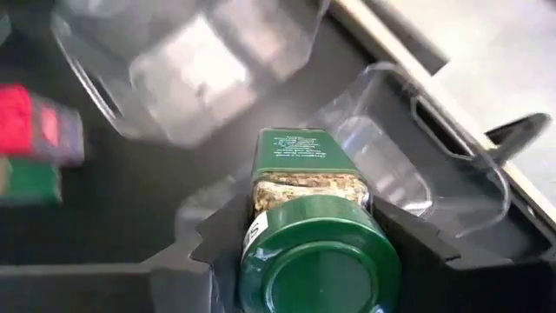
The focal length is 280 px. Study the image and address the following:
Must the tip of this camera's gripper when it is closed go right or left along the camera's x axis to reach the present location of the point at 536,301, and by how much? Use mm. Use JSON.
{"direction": "right", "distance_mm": 26}

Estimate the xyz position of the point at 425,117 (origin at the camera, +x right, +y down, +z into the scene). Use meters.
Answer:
(0.181, -0.052, 0.349)

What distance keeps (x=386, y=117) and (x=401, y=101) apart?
2.8cm

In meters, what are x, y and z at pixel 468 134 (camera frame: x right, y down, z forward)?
(0.218, -0.029, 0.323)

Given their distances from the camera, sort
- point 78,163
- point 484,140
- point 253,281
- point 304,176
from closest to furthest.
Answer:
point 253,281 < point 304,176 < point 484,140 < point 78,163

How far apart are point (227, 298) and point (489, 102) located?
17.30 inches

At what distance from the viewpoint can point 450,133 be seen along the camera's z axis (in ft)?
1.082

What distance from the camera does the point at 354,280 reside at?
70 millimetres

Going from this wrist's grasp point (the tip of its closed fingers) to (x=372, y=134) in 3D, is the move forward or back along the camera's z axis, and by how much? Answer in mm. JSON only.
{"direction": "forward", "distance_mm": 255}

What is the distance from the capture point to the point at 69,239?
0.345 m

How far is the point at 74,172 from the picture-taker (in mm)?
362

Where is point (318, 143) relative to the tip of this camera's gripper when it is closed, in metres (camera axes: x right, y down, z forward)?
(0.006, -0.026, 0.012)

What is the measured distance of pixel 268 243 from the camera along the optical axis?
6.7 cm

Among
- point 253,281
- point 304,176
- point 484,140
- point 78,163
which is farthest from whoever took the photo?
point 78,163

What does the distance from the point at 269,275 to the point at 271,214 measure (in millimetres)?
16

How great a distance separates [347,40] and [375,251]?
1.256 ft

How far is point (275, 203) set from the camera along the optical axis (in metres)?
0.084

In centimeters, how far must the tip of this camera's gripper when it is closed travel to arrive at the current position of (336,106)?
28.7

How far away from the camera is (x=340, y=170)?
0.092 meters

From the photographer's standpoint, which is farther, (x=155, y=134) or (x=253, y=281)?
(x=155, y=134)

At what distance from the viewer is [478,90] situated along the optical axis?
38.0 centimetres

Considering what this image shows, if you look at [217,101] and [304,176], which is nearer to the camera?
[304,176]

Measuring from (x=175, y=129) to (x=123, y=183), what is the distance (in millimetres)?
96

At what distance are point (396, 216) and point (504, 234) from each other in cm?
34.3

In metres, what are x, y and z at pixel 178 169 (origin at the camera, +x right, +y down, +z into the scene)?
(-0.132, 0.013, 0.361)

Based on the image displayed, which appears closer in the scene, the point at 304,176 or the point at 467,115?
the point at 304,176

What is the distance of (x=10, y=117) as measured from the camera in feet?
0.942
